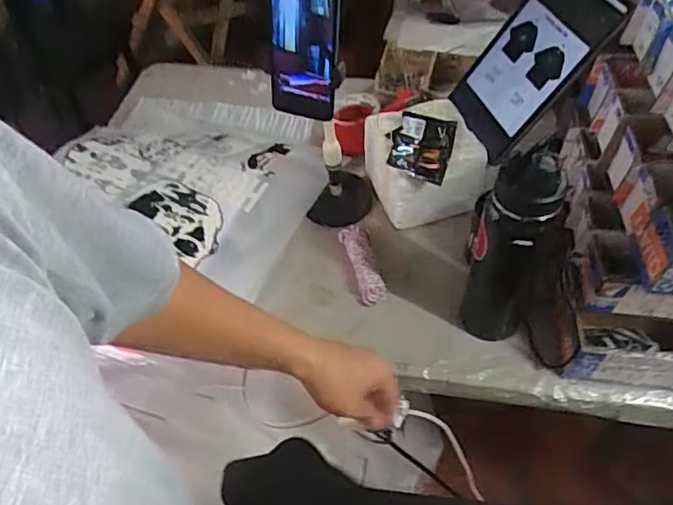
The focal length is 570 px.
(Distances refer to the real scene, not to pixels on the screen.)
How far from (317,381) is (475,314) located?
0.350m

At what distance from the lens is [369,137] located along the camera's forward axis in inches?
32.83

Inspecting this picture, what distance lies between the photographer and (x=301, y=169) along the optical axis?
2.983ft

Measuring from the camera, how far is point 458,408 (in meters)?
1.329

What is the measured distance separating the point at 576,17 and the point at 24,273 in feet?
2.748

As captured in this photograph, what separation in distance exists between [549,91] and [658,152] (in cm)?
17.0

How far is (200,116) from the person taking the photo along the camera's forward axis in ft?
3.469

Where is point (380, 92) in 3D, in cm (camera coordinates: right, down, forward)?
(7.8, -28.2, 100.7)

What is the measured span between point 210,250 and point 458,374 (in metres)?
0.371

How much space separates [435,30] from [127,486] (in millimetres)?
1213

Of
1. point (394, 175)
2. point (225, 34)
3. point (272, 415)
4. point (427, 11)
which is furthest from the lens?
point (225, 34)

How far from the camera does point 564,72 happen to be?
2.387ft

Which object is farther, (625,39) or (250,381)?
(250,381)

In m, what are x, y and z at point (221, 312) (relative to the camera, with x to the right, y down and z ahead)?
(-0.103, 0.054, 0.511)

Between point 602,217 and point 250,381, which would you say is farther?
point 250,381

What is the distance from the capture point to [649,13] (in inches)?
24.62

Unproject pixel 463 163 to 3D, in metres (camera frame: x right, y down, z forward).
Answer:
(0.180, -0.126, 0.801)

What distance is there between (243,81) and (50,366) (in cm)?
92.2

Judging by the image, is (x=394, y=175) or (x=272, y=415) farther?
(x=272, y=415)

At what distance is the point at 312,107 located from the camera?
66.7cm

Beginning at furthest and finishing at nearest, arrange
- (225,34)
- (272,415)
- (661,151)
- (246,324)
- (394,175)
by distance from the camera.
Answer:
(225,34)
(272,415)
(394,175)
(661,151)
(246,324)

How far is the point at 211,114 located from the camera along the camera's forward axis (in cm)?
106.2

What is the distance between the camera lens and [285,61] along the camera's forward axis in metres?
0.637
